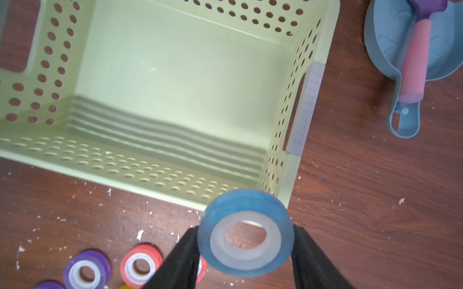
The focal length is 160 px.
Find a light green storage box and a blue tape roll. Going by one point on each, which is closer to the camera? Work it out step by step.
Light green storage box: pixel (147, 104), depth ≈ 22.5 cm
Blue tape roll: pixel (241, 205), depth ≈ 8.7 cm
Compare the depths: 8.7 < 22.5
Answer: blue tape roll
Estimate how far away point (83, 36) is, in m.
0.213
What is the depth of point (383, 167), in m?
0.244
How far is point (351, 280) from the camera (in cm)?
24.2
